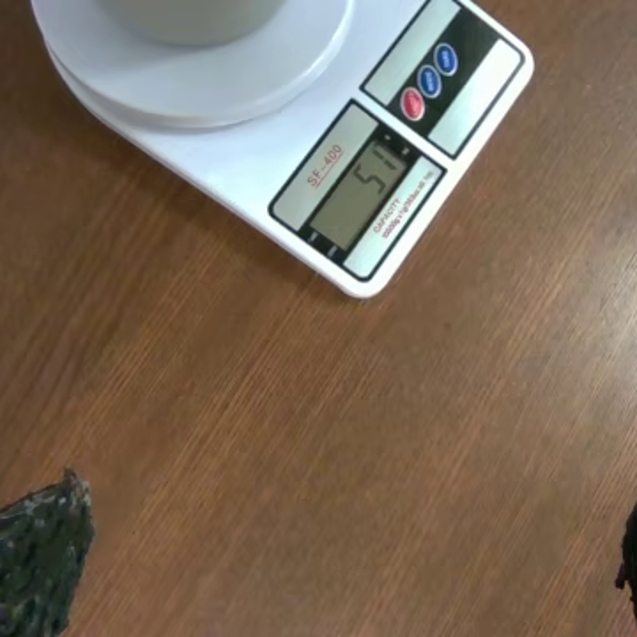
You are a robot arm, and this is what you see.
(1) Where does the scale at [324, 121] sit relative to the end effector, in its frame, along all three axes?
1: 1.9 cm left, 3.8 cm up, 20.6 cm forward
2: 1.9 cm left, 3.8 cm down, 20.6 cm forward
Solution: 1
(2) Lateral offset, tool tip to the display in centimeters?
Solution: 1.0 cm left.
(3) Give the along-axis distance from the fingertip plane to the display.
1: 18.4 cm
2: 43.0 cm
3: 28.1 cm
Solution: 1
